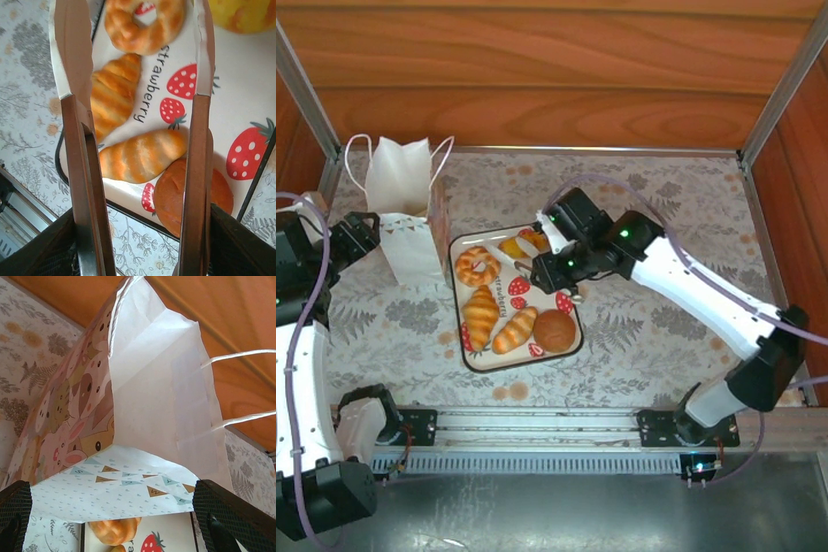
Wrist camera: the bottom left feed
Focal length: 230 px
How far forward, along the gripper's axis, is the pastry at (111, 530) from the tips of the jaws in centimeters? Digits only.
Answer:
16.2
